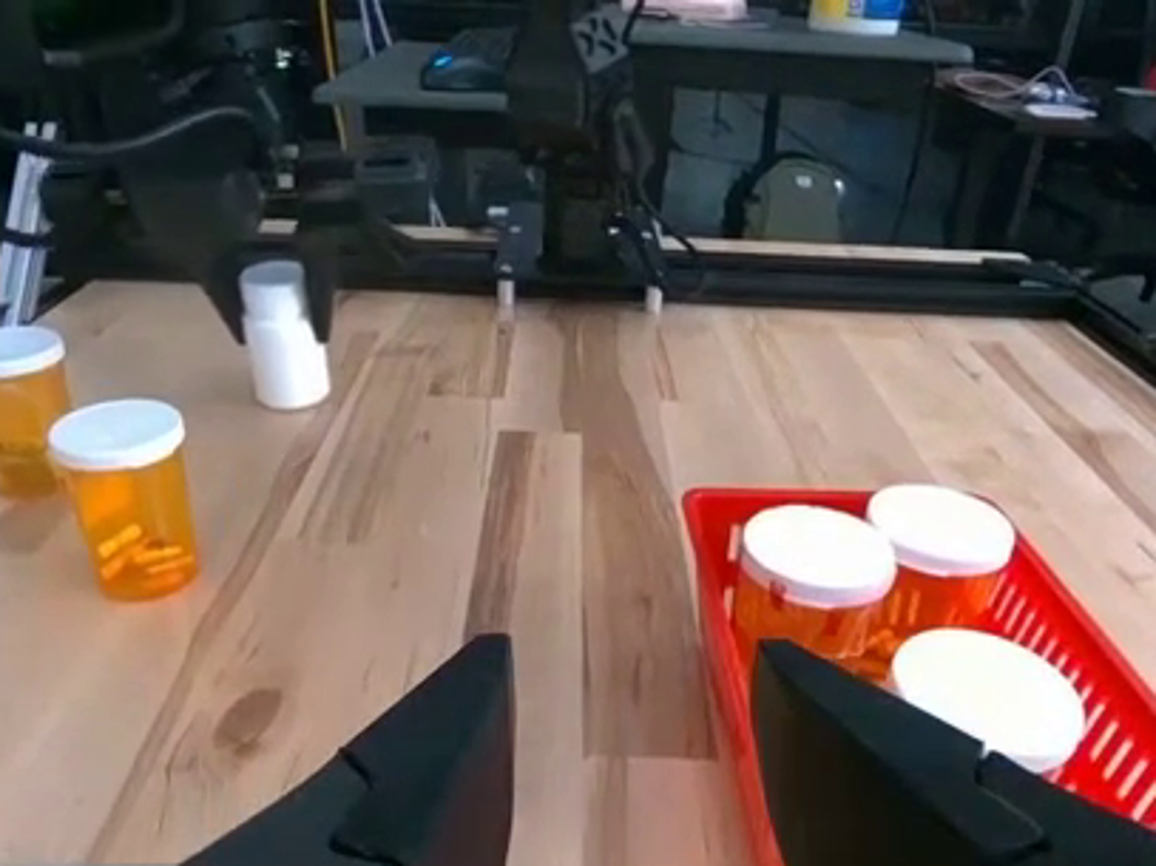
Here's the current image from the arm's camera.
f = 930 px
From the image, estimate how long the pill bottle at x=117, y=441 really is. 7.5 cm.
